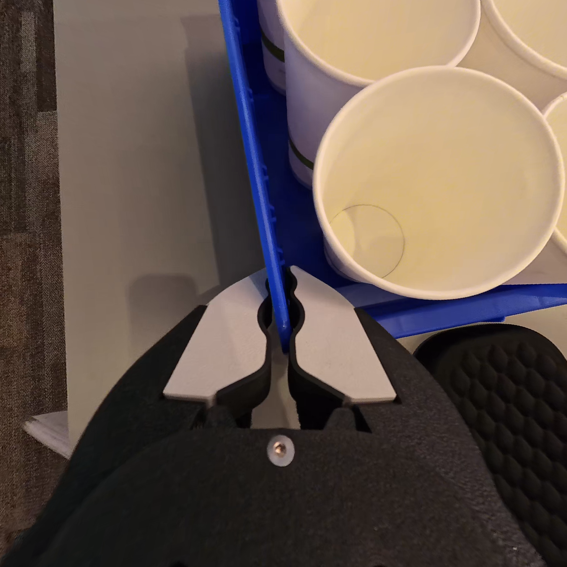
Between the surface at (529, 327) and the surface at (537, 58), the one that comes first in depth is the surface at (537, 58).
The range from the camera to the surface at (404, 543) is four centimetres.
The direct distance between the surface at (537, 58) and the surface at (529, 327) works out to twenty centimetres.
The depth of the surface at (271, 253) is ten centimetres.
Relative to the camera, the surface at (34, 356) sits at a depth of eighty-three centimetres.
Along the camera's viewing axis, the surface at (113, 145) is twenty centimetres out.
